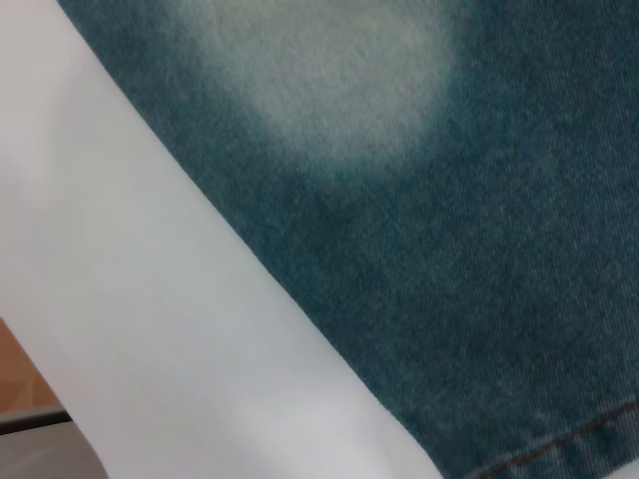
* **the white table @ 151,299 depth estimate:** 9.9in.
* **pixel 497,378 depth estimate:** 7.8in.
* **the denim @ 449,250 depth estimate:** 8.2in.
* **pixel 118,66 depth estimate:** 10.6in.
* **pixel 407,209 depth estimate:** 8.5in.
